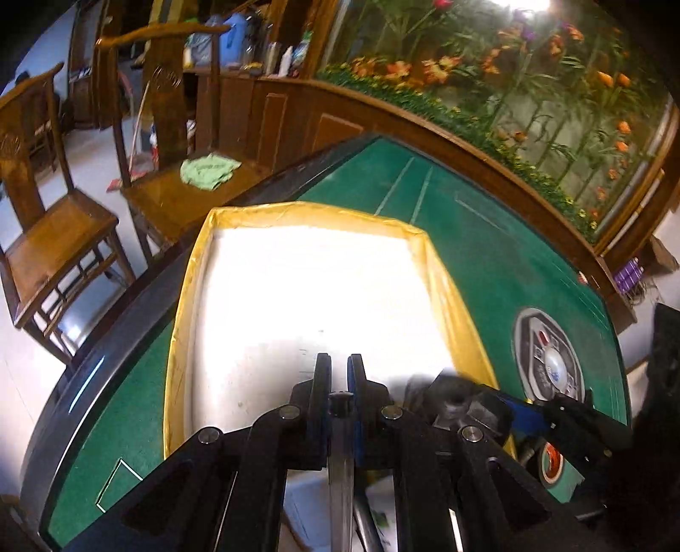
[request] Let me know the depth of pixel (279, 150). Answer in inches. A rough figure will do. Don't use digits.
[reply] Fifty-one inches
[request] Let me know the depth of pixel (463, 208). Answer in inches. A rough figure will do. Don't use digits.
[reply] Sixteen inches
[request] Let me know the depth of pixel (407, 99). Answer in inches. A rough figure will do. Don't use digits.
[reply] Thirty-seven inches
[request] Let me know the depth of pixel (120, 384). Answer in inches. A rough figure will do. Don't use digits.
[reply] Five inches
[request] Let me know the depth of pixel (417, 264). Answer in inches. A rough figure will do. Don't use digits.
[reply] Nine inches
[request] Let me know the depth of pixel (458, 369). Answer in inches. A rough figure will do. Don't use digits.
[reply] Seven inches
